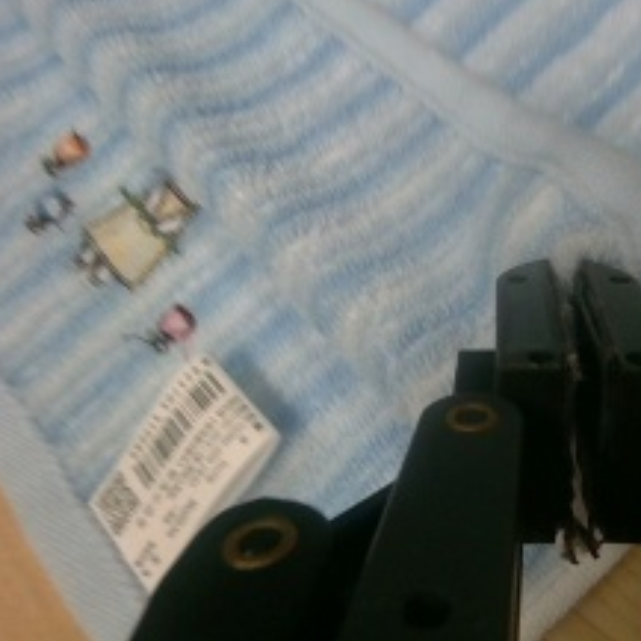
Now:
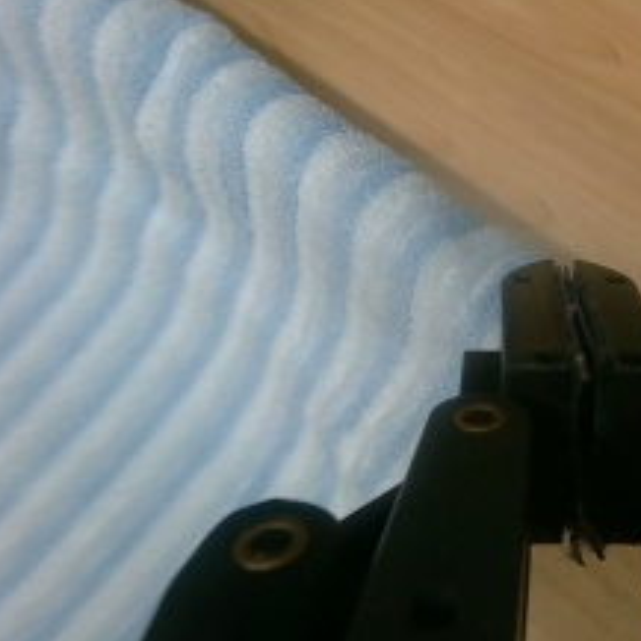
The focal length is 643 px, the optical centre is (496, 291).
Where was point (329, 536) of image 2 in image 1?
on the gripper
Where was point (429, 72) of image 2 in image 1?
out of view
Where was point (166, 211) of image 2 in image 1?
out of view
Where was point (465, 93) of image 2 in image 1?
out of view
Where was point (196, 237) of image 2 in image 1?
out of view
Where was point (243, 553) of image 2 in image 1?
on the gripper
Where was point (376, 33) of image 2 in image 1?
out of view
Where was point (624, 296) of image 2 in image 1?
on the gripper
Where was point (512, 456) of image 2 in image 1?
on the gripper
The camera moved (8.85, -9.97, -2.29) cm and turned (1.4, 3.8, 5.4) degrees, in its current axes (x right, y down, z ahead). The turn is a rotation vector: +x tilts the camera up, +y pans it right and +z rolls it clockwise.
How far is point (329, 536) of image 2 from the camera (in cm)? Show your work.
Match in image 1: it moves with the camera, so can't triangulate
Depth: about 5.8 cm
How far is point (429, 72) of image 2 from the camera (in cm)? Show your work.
Match in image 1: out of view, so can't triangulate
Depth: about 22.3 cm
